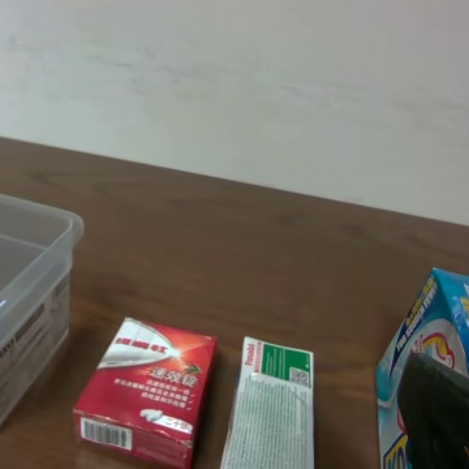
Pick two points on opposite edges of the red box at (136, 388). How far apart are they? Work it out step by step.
Real span: about 6.9 cm
Opposite edges: (91, 378), (201, 404)
Apparent span = sqrt((201 - 91)^2 + (404 - 378)^2) = 113 px
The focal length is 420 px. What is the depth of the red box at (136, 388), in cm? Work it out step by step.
Distance = focal length * real span / apparent span = 420 * 6.9 / 113 = 25.6 cm
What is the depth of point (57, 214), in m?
0.29
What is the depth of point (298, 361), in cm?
29.6
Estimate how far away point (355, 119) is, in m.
0.54
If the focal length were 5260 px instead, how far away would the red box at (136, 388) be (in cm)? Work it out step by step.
Distance = focal length * real span / apparent span = 5260 * 6.9 / 113 = 321.2 cm
